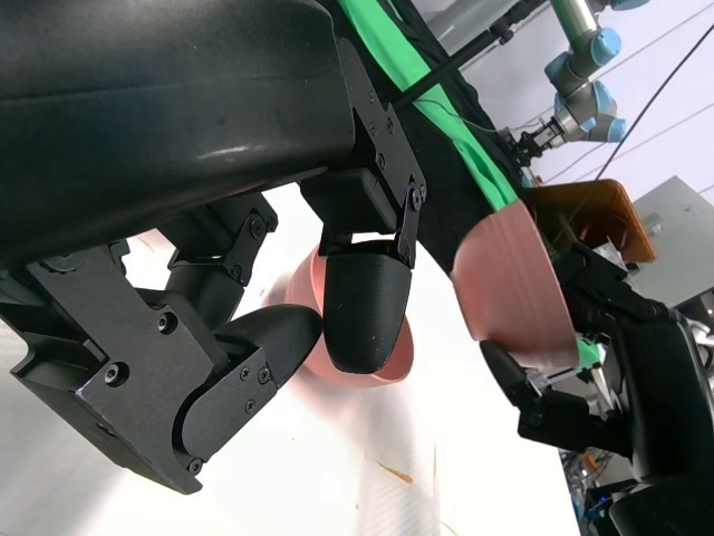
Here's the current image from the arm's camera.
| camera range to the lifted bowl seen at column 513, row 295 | 26.4 centimeters |
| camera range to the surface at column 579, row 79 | 113.9 centimeters |
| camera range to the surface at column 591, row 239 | 113.9 centimeters |
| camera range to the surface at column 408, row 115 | 81.6 centimeters |
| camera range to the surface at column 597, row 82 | 117.3 centimeters |
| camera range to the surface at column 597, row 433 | 25.3 centimeters |
